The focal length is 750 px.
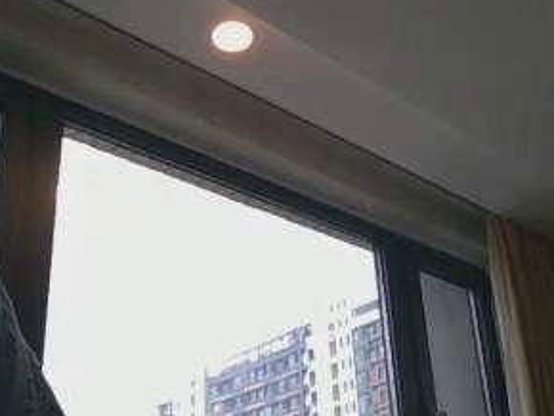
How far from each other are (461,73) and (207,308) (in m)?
0.802

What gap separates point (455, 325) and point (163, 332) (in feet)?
3.735

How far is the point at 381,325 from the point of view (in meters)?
2.207

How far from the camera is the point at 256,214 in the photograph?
2060mm

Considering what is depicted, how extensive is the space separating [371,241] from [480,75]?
73.1 cm

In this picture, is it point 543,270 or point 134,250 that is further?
point 543,270

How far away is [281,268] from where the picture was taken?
2.037 meters

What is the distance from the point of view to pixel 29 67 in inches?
64.75

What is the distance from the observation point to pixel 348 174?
2.166 metres

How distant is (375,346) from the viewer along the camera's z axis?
215.9 centimetres

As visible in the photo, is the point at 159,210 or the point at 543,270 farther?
the point at 543,270

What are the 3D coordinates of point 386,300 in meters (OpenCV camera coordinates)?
(0.330, 0.280, 2.253)

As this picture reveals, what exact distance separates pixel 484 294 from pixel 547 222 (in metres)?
0.322

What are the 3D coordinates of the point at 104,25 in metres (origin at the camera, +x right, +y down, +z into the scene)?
(-0.387, -0.407, 1.682)

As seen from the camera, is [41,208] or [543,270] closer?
[41,208]

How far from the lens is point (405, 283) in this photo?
92.36 inches

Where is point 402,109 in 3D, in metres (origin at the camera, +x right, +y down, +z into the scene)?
(0.310, -0.242, 1.901)

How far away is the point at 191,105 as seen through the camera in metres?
1.833

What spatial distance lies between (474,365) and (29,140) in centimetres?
157.4

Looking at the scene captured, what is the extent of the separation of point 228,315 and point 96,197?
1.431 feet

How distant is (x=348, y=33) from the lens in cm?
159.3
